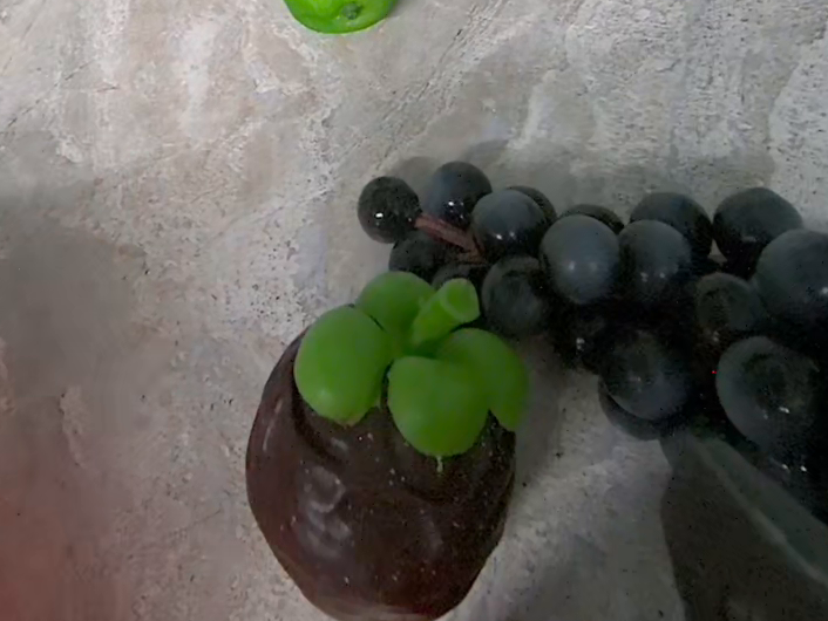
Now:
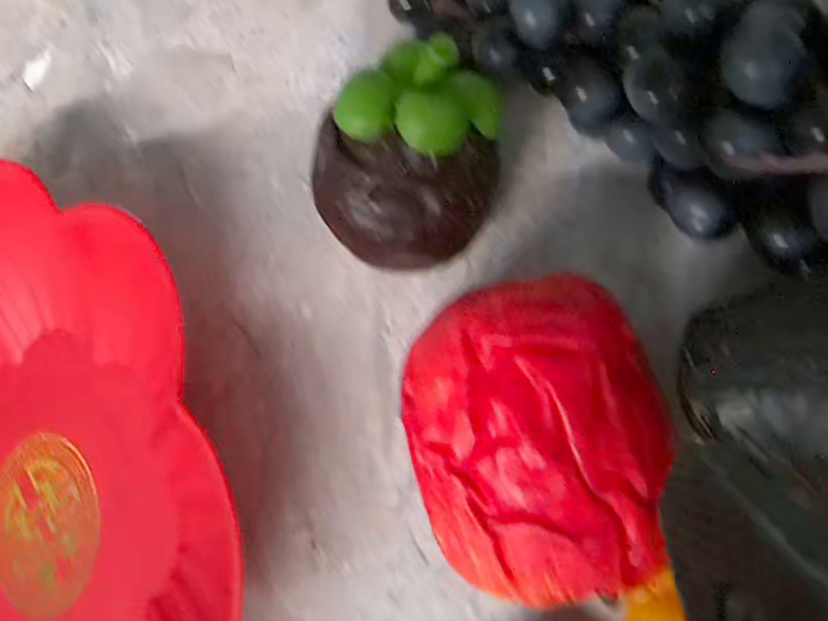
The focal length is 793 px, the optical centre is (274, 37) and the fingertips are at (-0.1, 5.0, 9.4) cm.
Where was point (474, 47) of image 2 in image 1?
[484, 291]
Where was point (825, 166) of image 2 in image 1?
out of view
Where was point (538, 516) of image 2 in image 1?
out of view
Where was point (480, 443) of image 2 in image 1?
out of view
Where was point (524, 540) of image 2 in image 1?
out of view
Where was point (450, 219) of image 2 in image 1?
[453, 556]
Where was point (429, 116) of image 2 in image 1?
[433, 395]
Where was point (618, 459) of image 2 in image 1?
out of view
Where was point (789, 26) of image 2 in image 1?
out of view
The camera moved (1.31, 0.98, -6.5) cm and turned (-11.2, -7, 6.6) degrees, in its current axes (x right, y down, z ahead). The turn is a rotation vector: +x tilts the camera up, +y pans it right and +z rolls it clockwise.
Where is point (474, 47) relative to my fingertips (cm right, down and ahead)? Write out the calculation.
Match in image 1: (484, 291)
Lens distortion: small
With the camera's turn undone = (484, 291) rotated by (11.2, 7, -6.6) degrees = (601, 104)
Parallax in x = 601 - 474 = 127 px
Pixels from centre = 601 - 274 = 327 px
Depth = (focal length * move right - pixels from centre * move ahead) / parallax = (793 * 1.31 - 327 * (-6.5)) / 127 = (1038.83 - (-2125.5)) / 127 = 3164.33 / 127 = 24.9 cm
Right of the camera = (x - centre x) * depth / focal length = (474 - 274) * 24.9 / 793 = 6.3 cm
Down from the camera = (y - centre y) * depth / focal length = (47 - 37) * 24.9 / 793 = 0.3 cm
Offset = (right, down, depth) - fingertips = (6.3, 0.3, 24.9) - (-0.1, 5.0, 9.4) = (6.4, -4.7, 15.5) cm
Between the fingers? no
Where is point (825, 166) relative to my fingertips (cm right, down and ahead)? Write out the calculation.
Match in image 1: out of view, so can't triangulate
Depth ~ 17.1 cm
Right of the camera ~ 11.8 cm
Down from the camera ~ 2.6 cm
Offset = (right, down, depth) - fingertips = (11.8, 2.6, 17.1) - (-0.1, 5.0, 9.4) = (11.9, -2.4, 7.7) cm
Between the fingers? no
